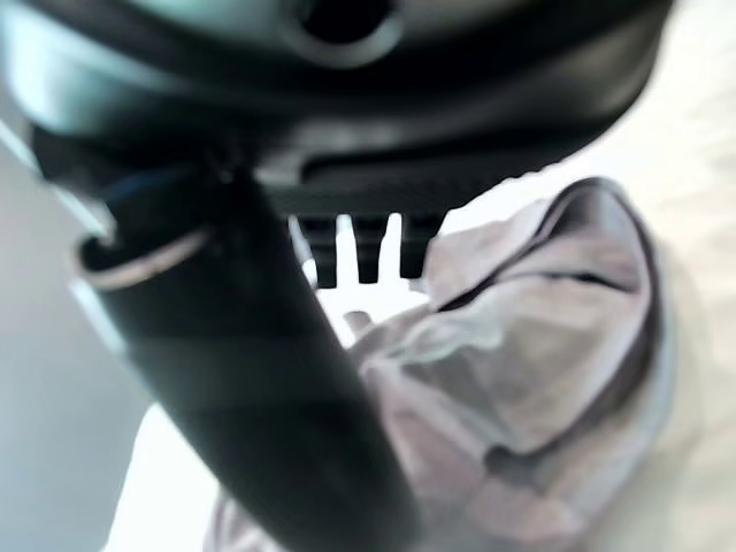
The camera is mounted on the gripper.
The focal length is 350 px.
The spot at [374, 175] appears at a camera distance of 0.066 m.
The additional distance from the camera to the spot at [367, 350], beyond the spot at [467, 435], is 0.054 m.
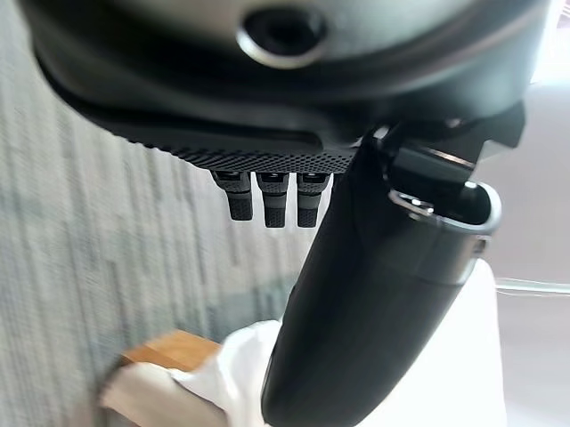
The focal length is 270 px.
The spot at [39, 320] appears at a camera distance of 0.536 m.
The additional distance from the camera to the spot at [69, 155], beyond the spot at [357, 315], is 0.517 m.
